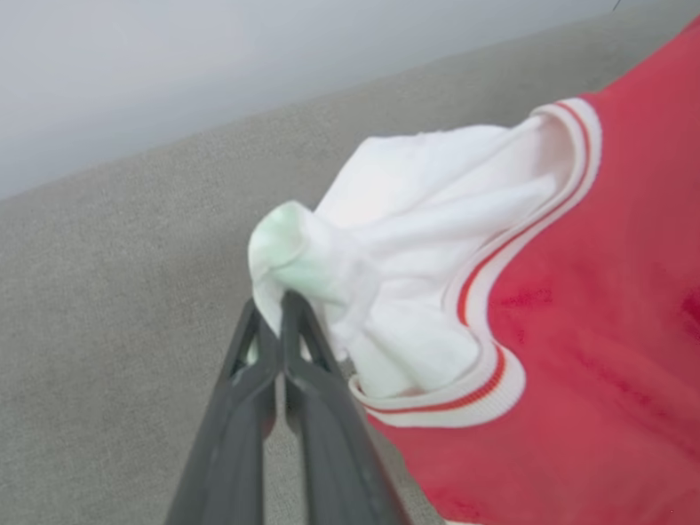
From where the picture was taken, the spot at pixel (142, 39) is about 39.4 centimeters away.
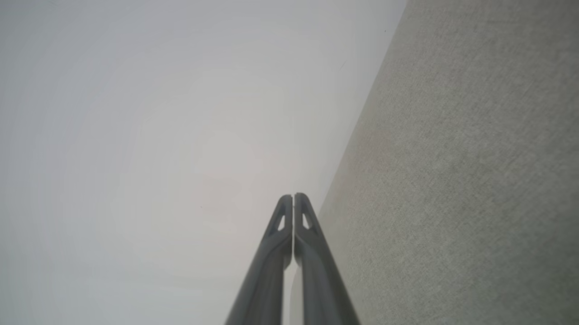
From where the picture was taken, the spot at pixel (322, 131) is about 60.7 centimeters away.
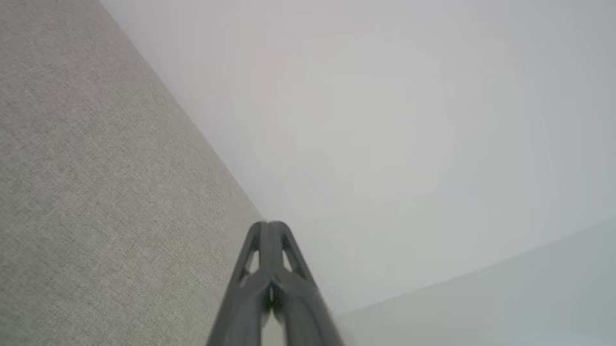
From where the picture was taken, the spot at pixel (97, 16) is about 32.6 centimeters away.
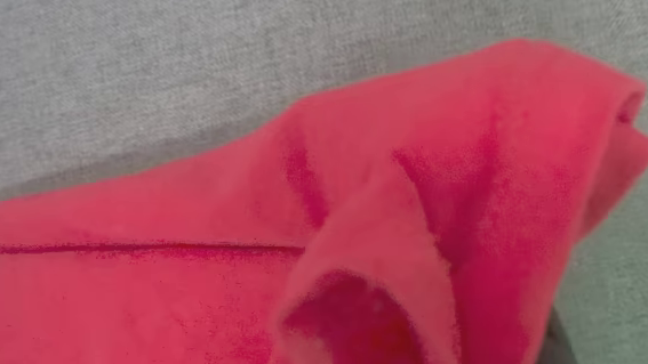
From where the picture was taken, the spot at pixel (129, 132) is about 17.1 centimeters away.
